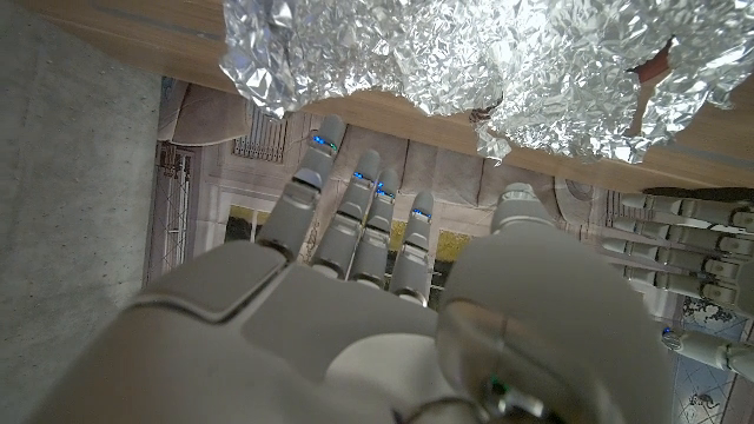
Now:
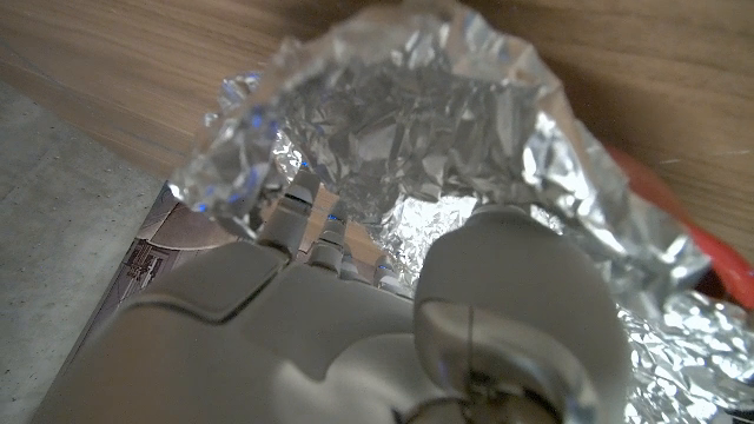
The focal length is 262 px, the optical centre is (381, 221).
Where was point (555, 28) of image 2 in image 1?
out of view
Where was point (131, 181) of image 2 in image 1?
[129, 83]
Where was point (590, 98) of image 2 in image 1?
out of view
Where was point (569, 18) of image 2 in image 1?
out of view
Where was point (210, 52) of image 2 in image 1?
out of view
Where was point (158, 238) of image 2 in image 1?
[178, 137]
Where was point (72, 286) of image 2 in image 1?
[122, 193]
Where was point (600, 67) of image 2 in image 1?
out of view
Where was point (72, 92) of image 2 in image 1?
out of view
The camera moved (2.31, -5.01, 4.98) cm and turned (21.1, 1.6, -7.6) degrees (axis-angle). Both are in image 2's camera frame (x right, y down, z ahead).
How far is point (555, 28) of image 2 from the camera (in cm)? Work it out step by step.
Same point in image 1: out of view, so can't triangulate
Estimated depth ≈ 8.9 cm
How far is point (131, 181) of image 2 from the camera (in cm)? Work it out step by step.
Same point in image 1: (129, 83)
Lens distortion: small, but non-square pixels can throw off triangulation
Estimated depth ≈ 65.3 cm
